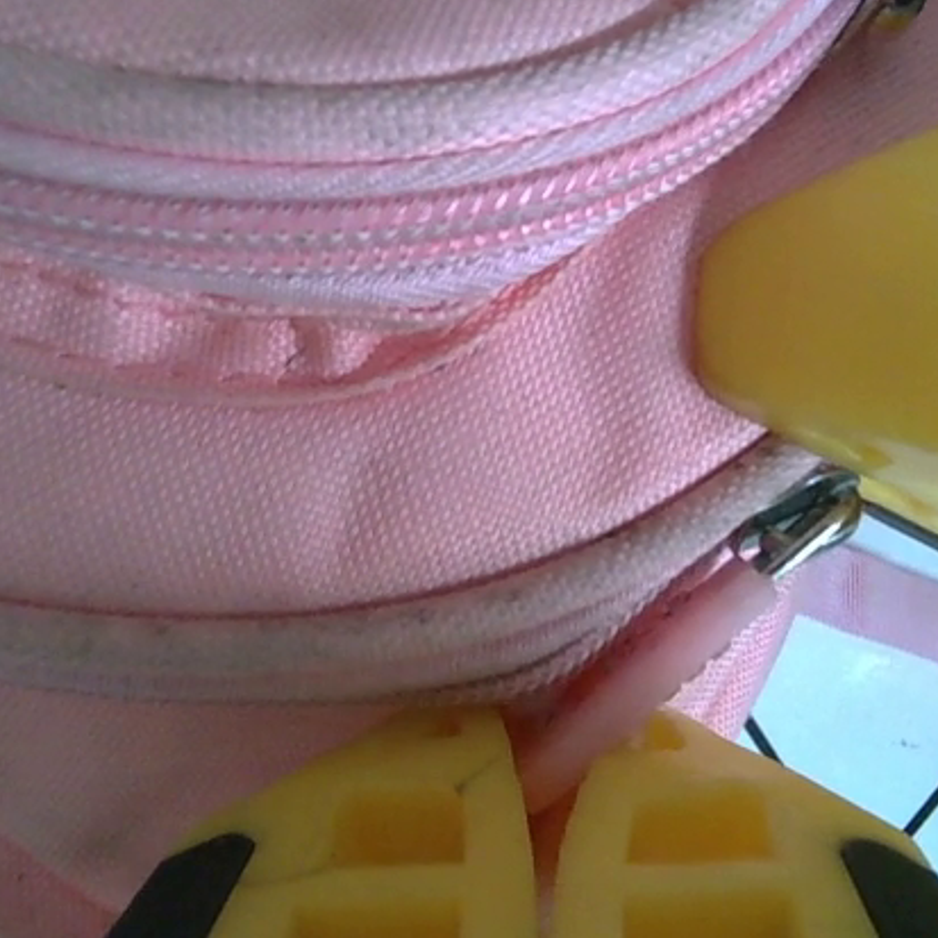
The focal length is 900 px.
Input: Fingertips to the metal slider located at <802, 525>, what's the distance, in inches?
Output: Roughly 1.4 in
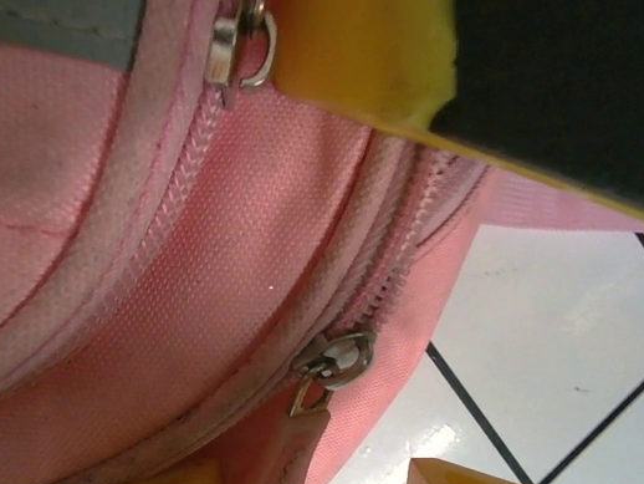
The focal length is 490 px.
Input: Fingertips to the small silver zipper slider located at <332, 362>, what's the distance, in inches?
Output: Roughly 1.1 in
